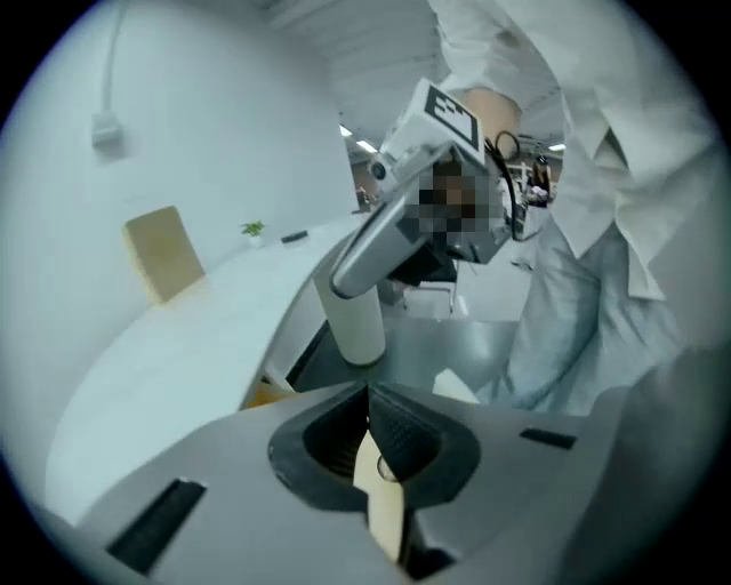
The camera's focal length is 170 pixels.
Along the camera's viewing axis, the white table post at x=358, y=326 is 818 mm out.
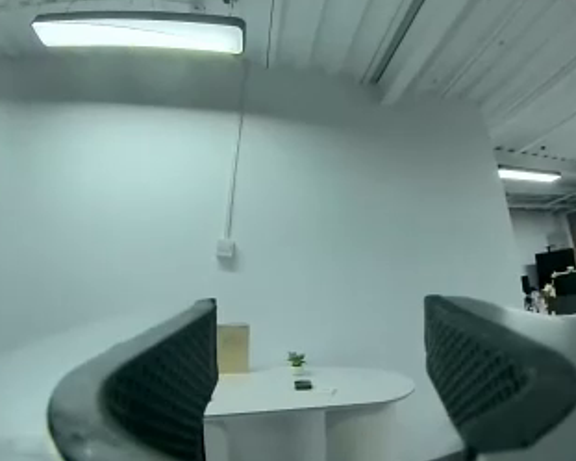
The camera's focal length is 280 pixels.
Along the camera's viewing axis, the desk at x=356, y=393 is 1009 mm out.
